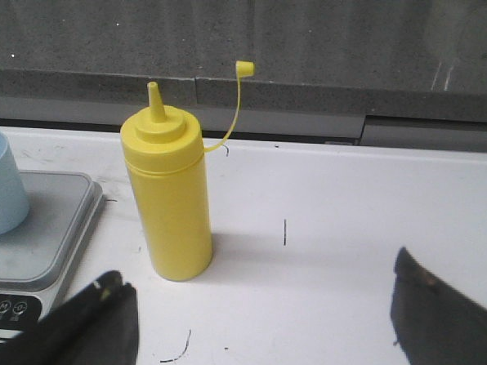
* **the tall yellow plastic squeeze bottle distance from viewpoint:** 29.2 cm
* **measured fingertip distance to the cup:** 34.0 cm
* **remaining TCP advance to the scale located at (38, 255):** 22.8 cm
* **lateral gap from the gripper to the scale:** Left 20.2 cm
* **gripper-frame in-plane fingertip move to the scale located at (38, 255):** Left 20.2 cm, then down 11.9 cm
